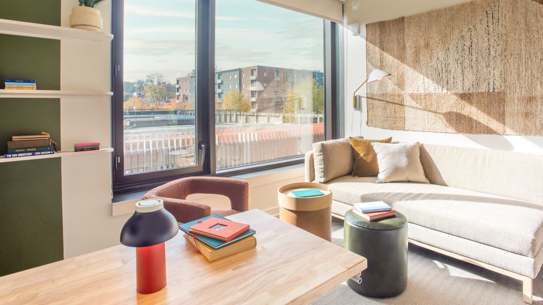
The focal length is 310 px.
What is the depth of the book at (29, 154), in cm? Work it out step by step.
Opposite edges: (4, 156), (55, 151)
Real size ≈ 29.5 cm
Size in pixels = √((55 - 4)² + (156 - 151)²) = 51 px
Distance = focal length × real size / size in pixels = 310 × 29.5 / 51 = 179.3 cm
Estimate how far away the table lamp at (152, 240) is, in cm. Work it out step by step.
Opposite edges: (160, 199), (139, 293)
Real size ≈ 31.1 cm
Size in pixels = √((160 - 139)² + (293 - 199)²) = 96 px
Distance = focal length × real size / size in pixels = 310 × 31.1 / 96 = 100.4 cm
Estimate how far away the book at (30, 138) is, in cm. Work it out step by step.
Opposite edges: (11, 138), (49, 136)
Real size ≈ 22.6 cm
Size in pixels = √((49 - 11)² + (138 - 136)²) = 38 px
Distance = focal length × real size / size in pixels = 310 × 22.6 / 38 = 184.4 cm
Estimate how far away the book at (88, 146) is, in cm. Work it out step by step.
Opposite edges: (74, 145), (99, 145)
Real size ≈ 17.0 cm
Size in pixels = 99 - 74 = 25 px
Distance = focal length × real size / size in pixels = 310 × 17.0 / 25 = 210.8 cm
